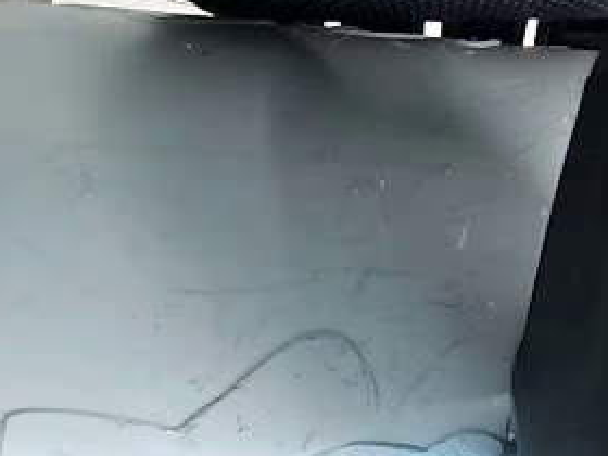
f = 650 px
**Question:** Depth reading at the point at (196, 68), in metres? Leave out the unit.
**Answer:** 0.086

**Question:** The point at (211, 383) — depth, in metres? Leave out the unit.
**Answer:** 0.082

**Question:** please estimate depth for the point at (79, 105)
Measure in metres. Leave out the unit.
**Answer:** 0.086

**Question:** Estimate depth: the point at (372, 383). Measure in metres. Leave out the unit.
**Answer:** 0.079

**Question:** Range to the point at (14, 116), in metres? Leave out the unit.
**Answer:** 0.086

